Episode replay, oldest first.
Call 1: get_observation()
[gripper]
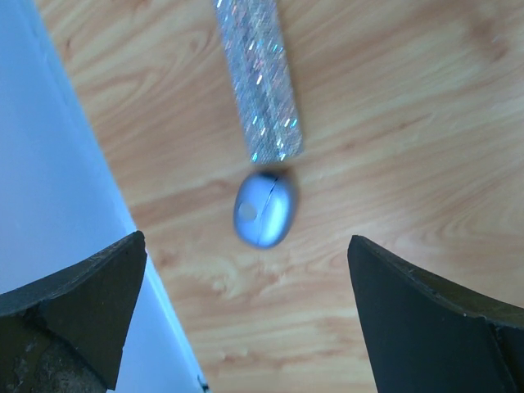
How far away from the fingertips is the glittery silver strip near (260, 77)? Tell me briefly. About 12.8cm.
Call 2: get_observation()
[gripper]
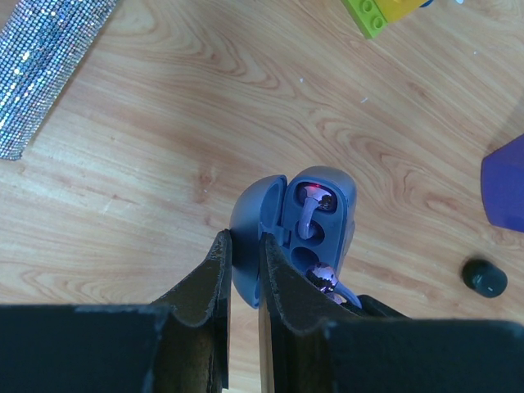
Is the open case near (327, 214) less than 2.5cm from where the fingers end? no
